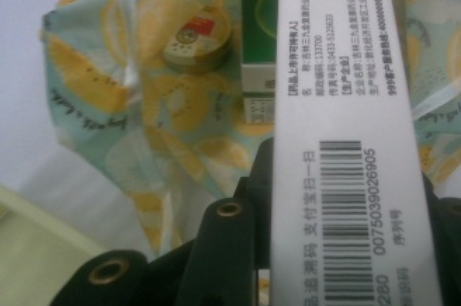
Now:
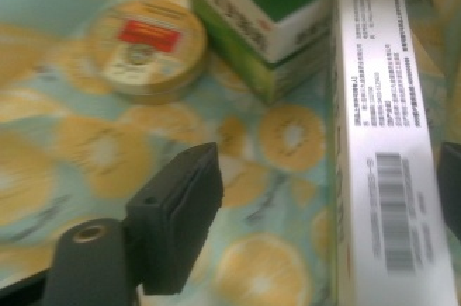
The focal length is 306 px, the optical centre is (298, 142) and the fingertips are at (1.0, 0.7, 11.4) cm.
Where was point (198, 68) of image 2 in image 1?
[228, 45]
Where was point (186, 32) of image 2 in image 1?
[217, 21]
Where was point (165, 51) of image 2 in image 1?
[204, 34]
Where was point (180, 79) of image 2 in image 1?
[216, 52]
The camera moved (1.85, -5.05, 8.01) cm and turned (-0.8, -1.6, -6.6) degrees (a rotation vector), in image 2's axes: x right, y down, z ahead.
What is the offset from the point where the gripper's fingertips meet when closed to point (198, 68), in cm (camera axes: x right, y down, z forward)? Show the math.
In image 1: (228, 45)
Lens distortion: small
Without the rotation = (228, 45) rotated by (0.8, 1.6, 6.6) degrees = (248, 34)
Parallax in x = 248 - 198 = 50 px
Pixels from centre = 248 - 298 = -50 px
Depth = (focal length · move right - pixels from centre · move ahead) / parallax = (306 · 1.85 - (-50) · 8.01) / 50 = (566.1 - (-400.5)) / 50 = 966.6 / 50 = 19.3 cm
Right of the camera = (x - centre x) · depth / focal length = (198 - 298) · 19.3 / 306 = -6.3 cm
Down from the camera = (y - centre y) · depth / focal length = (68 - 142) · 19.3 / 306 = -4.7 cm
From the fingertips = (right, down, depth) - fingertips = (-6.3, -4.7, 19.3) - (1.0, 0.7, 11.4) = (-7.3, -5.4, 7.9) cm
Would closing now pinch that exact spot? no
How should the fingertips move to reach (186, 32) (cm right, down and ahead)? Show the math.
In image 1: (217, 21)
Lens distortion: small
Without the rotation = (217, 21) rotated by (0.8, 1.6, 6.6) degrees = (240, 9)
Parallax in x = 240 - 186 = 54 px
Pixels from centre = 240 - 298 = -58 px
Depth = (focal length · move right - pixels from centre · move ahead) / parallax = (306 · 1.85 - (-58) · 8.01) / 54 = (566.1 - (-464.58)) / 54 = 1030.68 / 54 = 19.1 cm
Right of the camera = (x - centre x) · depth / focal length = (186 - 298) · 19.1 / 306 = -7.0 cm
Down from the camera = (y - centre y) · depth / focal length = (32 - 142) · 19.1 / 306 = -6.9 cm
From the fingertips = (right, down, depth) - fingertips = (-7.0, -6.9, 19.1) - (1.0, 0.7, 11.4) = (-8.0, -7.6, 7.7) cm
Would closing now pinch that exact spot? no
